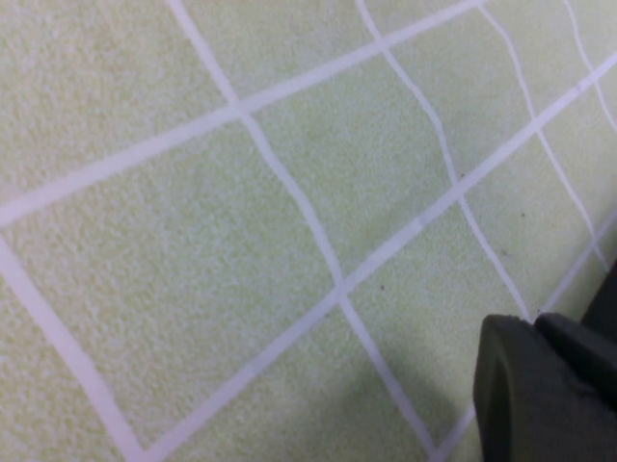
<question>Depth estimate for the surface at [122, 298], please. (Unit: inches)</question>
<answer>3.5 inches.</answer>
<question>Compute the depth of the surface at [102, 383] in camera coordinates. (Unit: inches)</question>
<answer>3.3 inches.</answer>
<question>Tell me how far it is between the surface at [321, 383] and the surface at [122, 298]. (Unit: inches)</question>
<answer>1.5 inches.</answer>
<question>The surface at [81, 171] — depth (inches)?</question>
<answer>3.5 inches.</answer>
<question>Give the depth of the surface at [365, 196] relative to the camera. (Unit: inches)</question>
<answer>4.8 inches.</answer>
